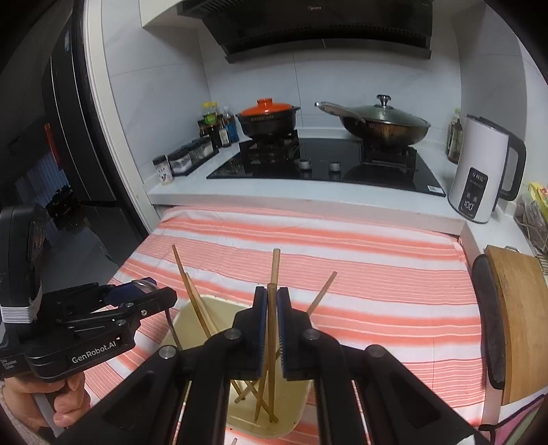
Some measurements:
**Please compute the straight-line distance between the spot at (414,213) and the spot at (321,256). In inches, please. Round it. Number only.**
10

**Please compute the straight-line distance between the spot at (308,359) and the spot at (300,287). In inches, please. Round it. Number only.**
12

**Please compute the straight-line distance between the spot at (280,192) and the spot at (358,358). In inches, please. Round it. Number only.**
19

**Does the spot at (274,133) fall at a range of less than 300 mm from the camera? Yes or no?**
no

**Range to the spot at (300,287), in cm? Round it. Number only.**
37

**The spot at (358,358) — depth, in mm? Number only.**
66

